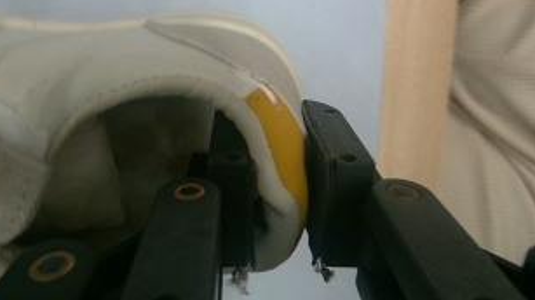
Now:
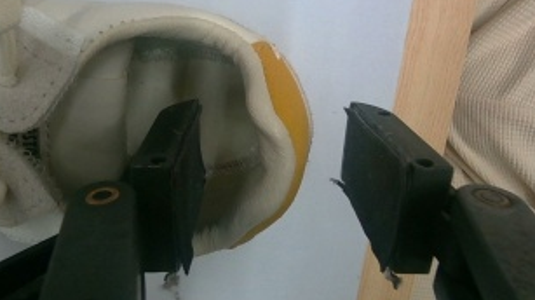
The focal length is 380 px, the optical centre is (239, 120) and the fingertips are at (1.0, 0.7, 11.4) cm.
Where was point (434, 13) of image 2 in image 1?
out of view
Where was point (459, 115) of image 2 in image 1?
[466, 76]
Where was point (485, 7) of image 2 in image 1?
out of view
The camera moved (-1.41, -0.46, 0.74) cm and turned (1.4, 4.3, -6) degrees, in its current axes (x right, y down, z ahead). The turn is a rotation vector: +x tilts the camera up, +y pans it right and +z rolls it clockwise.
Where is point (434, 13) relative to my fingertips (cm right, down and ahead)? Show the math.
Same point in image 1: out of view, so can't triangulate
Depth by eye ~ 17.3 cm
Right of the camera ~ 9.0 cm
Down from the camera ~ -5.0 cm
Offset = (right, down, depth) - fingertips = (9.0, -5.0, 17.3) - (1.0, 0.7, 11.4) = (8.0, -5.7, 5.9) cm
If I closed now, would that point be between the fingertips? no
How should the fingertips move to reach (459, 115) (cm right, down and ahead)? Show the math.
Same point in image 1: (466, 76)
Lens distortion: small
Without the rotation = (466, 76) rotated by (-1.4, -4.3, 6) degrees = (431, 108)
Parallax in x = 431 - 459 = -28 px
Pixels from centre = 431 - 239 = 192 px
Depth = (focal length * move right - pixels from centre * move ahead) / parallax = (380 * (-1.41) - 192 * 0.74) / (-28) = (-535.8 - 142.08) / (-28) = -677.88 / (-28) = 24.2 cm
Right of the camera ~ 14.2 cm
Down from the camera ~ -0.3 cm
Offset = (right, down, depth) - fingertips = (14.2, -0.3, 24.2) - (1.0, 0.7, 11.4) = (13.2, -1.0, 12.8) cm
If I closed now, would that point be between the fingertips? no
